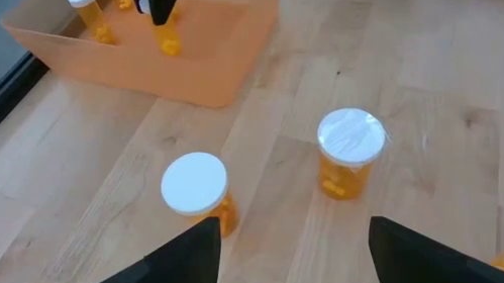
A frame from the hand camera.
(1) After spinning the image half a turn, is the bottle at (350, 133) on the right-hand side?
Solution: No
(2) Of the gripper's right or left sides in the wrist camera view, which one lacks the white cap at (194, 179)?
Solution: Right
(3) Should a gripper that must stay clear of the white cap at (194, 179) avoid moving left from the bottle at (350, 133), as seen by the camera?
Solution: Yes
(4) If you spun the picture half a turn, which of the white cap at (194, 179) or the bottle at (350, 133) would sit lower in the frame?
Solution: The bottle
